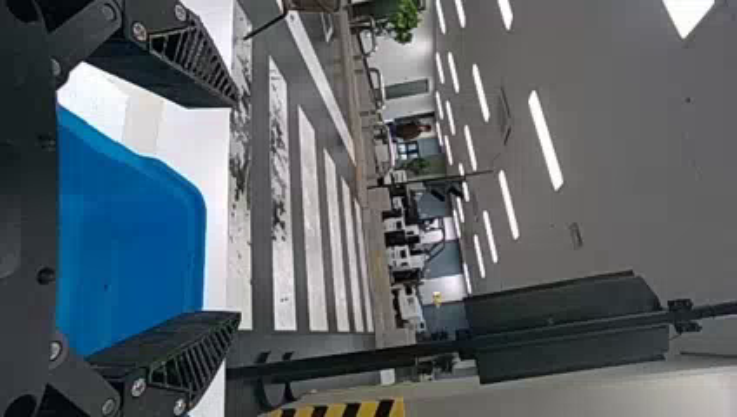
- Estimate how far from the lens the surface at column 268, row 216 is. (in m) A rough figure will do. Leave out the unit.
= 2.6
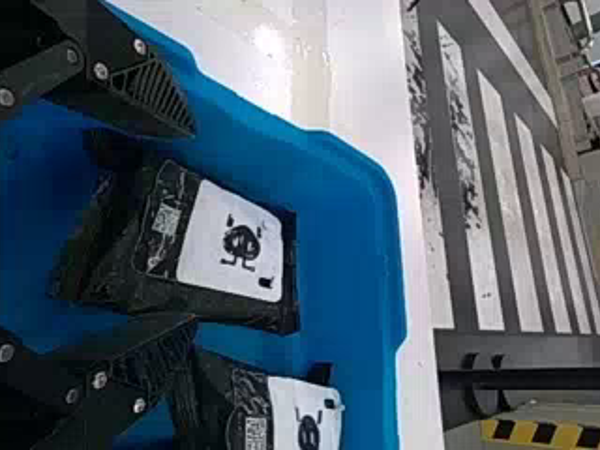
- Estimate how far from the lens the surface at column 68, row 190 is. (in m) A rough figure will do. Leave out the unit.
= 0.2
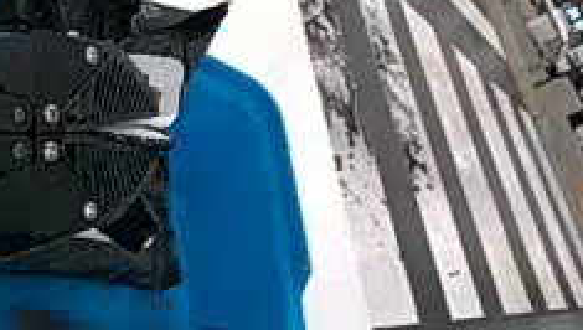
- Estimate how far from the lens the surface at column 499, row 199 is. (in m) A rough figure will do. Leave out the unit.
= 3.6
